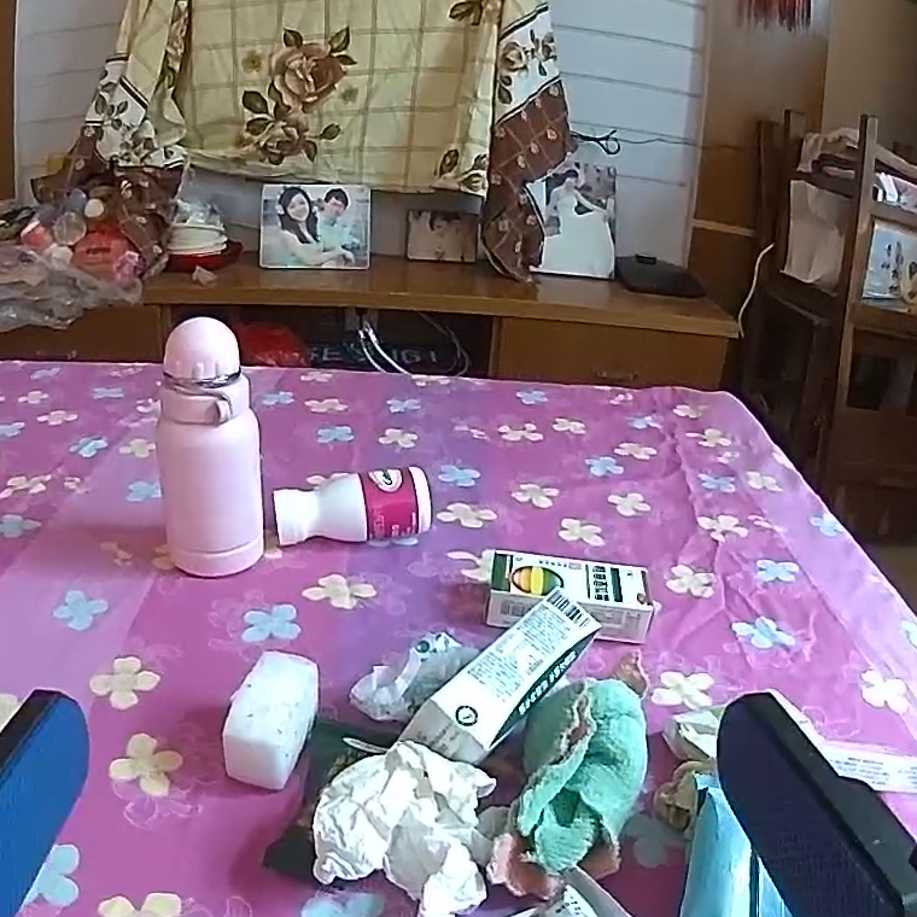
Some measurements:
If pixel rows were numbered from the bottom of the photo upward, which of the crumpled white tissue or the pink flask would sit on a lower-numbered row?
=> the crumpled white tissue
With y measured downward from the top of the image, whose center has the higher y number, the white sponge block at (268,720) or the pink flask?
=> the white sponge block
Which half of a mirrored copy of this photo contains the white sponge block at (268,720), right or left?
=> right
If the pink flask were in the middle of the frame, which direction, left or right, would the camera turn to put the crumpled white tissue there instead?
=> right
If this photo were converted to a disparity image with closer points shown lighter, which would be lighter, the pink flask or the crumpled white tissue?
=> the crumpled white tissue
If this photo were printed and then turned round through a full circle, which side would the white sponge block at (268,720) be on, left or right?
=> left
